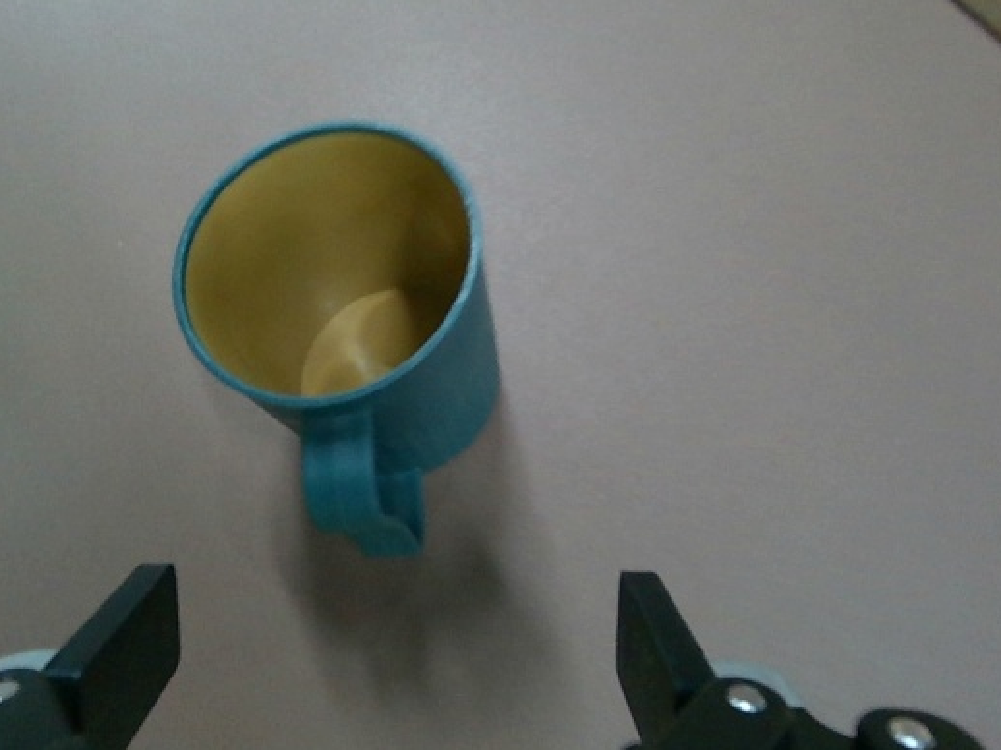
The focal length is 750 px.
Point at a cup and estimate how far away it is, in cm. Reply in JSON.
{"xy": [331, 292], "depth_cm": 27.5}
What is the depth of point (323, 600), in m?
0.25
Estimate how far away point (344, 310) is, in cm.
28.6
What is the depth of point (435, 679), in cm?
23.6
